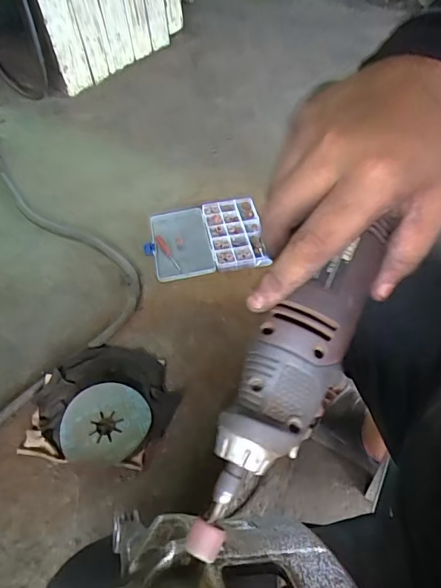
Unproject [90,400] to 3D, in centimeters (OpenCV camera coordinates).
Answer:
(-16.6, 13.6, 57.1)

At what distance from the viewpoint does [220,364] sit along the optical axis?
0.636 metres

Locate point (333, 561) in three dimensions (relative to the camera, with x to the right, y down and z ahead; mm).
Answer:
(59, 138, 232)

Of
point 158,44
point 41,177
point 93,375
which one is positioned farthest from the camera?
point 158,44

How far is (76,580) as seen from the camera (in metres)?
0.282

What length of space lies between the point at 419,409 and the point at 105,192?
0.749 m

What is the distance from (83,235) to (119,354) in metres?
0.290

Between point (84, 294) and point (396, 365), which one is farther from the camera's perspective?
point (84, 294)

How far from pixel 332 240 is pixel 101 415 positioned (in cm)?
45.8

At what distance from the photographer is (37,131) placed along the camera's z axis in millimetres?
1130

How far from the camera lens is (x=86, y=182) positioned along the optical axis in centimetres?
92.5

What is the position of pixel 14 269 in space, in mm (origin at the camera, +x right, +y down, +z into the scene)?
(-357, -43, 777)

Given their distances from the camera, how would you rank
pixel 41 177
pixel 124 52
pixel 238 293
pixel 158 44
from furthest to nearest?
pixel 158 44 > pixel 124 52 > pixel 41 177 > pixel 238 293

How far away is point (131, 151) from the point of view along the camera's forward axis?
1068 mm

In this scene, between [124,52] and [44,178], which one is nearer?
[44,178]

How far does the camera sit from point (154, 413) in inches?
22.45

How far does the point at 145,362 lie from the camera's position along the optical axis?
2.057ft

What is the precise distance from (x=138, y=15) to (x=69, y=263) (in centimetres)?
108.1

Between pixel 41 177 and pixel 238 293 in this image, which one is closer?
pixel 238 293

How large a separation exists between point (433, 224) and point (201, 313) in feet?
1.649

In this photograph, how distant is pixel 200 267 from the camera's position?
758 millimetres

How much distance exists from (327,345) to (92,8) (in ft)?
4.657

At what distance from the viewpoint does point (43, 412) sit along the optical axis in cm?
58.1
